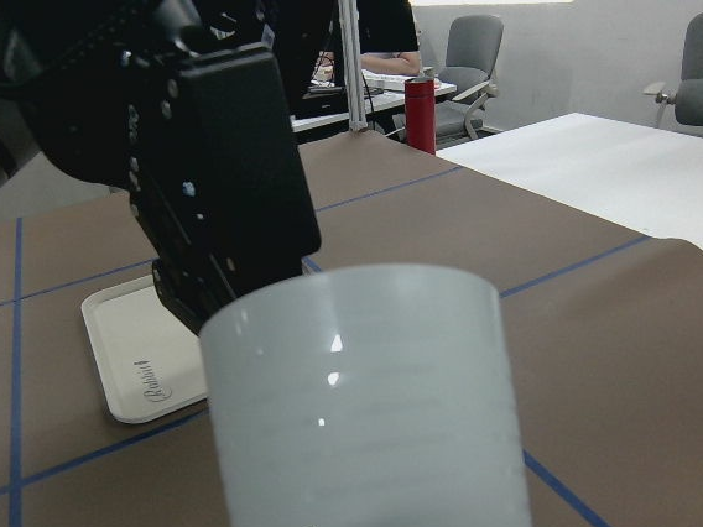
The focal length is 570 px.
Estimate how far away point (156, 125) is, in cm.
18.7
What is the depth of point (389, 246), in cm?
83.9
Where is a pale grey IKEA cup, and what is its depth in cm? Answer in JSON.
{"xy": [363, 408], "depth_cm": 12.1}
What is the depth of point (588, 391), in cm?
53.0
